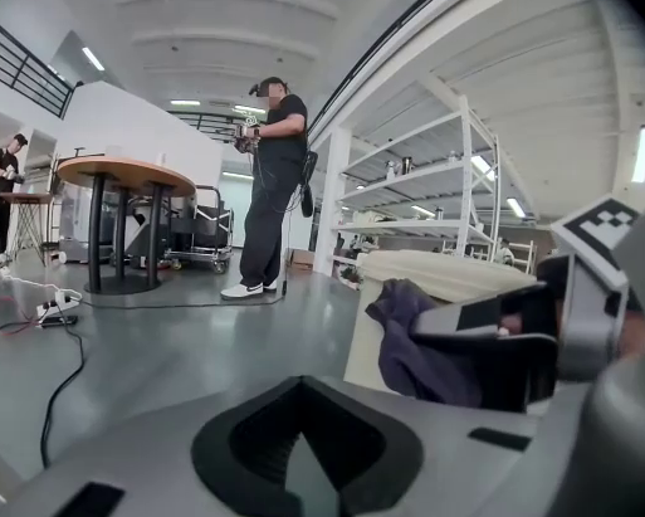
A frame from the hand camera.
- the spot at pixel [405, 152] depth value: 1.898 metres.
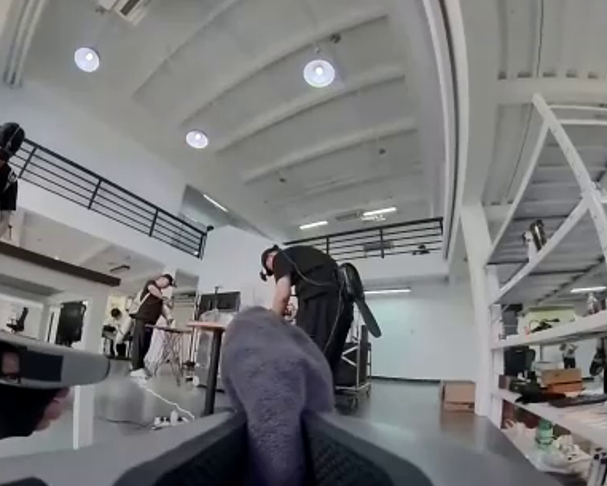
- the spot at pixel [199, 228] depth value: 6.502 metres.
